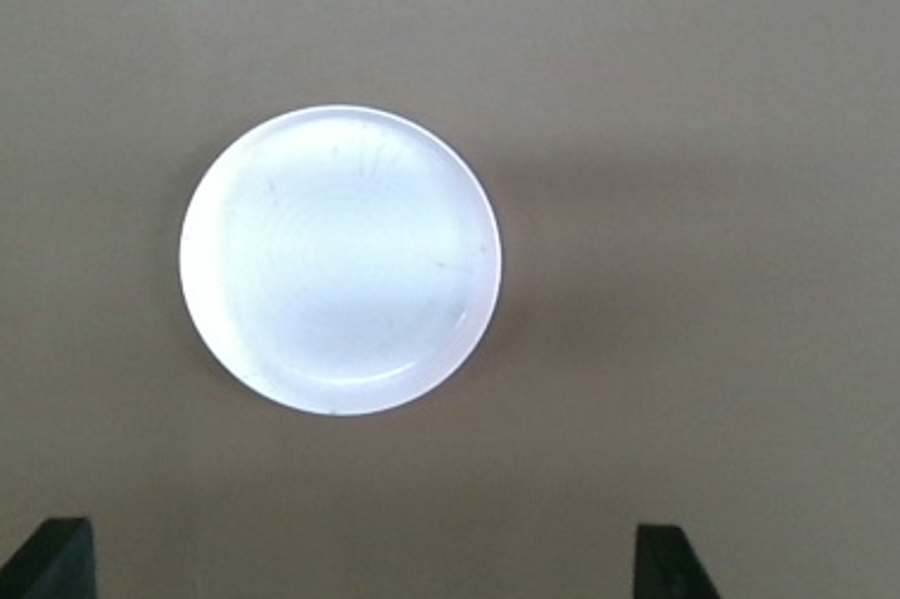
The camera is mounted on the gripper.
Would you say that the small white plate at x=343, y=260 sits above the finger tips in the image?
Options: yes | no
yes
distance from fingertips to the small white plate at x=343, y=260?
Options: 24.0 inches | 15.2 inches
15.2 inches
